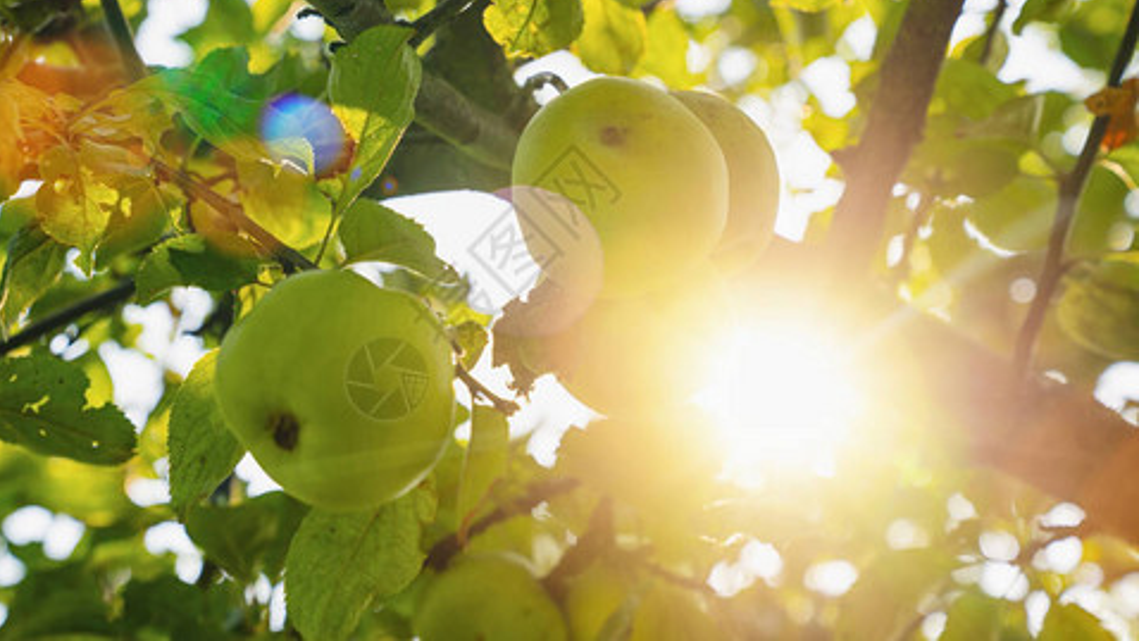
* **farthest of the green apple at pixel (339, 389) and the sunlit leaf at pixel (39, 411):** The sunlit leaf
* **farther from lens, pixel (1032, 444) or pixel (82, 222):** Pixel (1032, 444)
* **pixel (358, 391) z-depth:** 13.7 in
